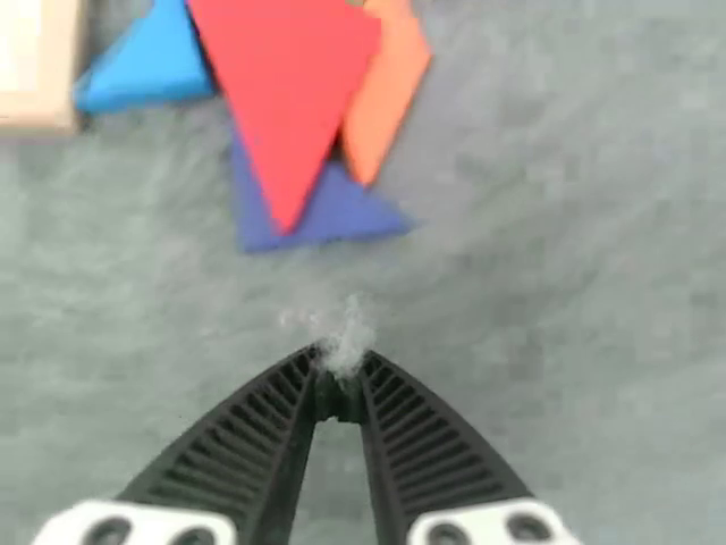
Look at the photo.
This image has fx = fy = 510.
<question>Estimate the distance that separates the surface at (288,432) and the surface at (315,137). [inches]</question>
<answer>Measured point to point, the surface at (288,432) and the surface at (315,137) are 3.1 inches apart.</answer>
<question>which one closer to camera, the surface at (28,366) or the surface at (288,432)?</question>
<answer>Of the surface at (288,432) and the surface at (28,366), the one nearer the lens is the surface at (288,432).</answer>
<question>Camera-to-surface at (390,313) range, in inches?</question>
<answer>The camera is separated from the surface at (390,313) by 5.8 inches.</answer>
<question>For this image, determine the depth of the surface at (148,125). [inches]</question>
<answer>Seen from the camera, the surface at (148,125) lies at a depth of 5.5 inches.</answer>
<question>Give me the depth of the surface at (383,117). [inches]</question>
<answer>The distance from the camera to the surface at (383,117) is 5.8 inches.</answer>
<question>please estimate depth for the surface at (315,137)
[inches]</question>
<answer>Looking through the camera, the surface at (315,137) is about 5.4 inches away.</answer>
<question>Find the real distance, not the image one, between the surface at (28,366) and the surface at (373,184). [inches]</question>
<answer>The surface at (373,184) lies at a distance from the surface at (28,366) of about 4.0 inches.</answer>
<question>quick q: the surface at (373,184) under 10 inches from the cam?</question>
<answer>yes</answer>
